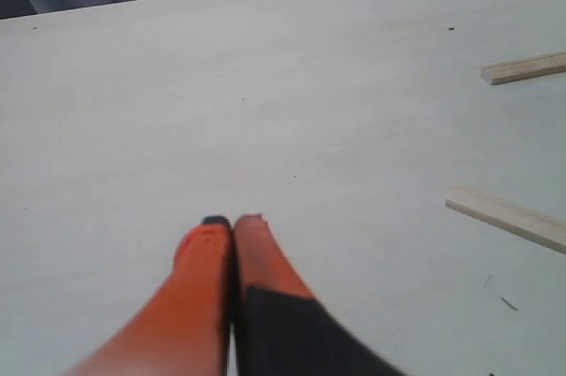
Lateral offset direction of the smooth pale wooden strip at (539, 228) relative to the TCP: left or right? Reply in plain English.
Answer: With respect to the fingers, the smooth pale wooden strip at (539, 228) is located on the right.
